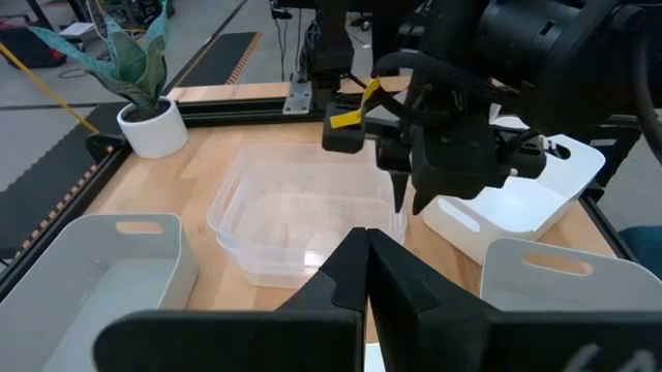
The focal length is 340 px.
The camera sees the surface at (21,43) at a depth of 3.238 m.
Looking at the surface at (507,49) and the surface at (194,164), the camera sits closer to the surface at (507,49).
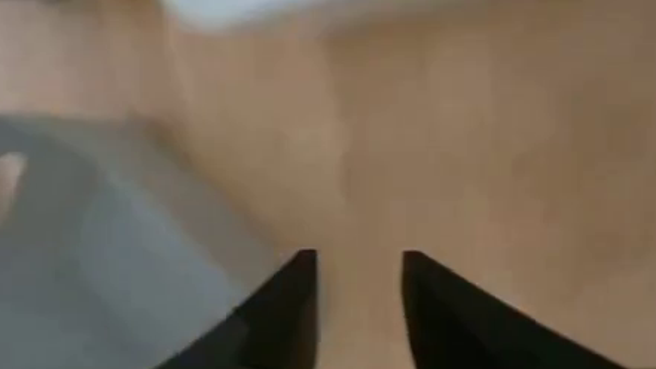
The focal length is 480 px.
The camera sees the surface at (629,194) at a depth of 0.194 m.
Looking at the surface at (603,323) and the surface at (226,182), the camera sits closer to the surface at (603,323).
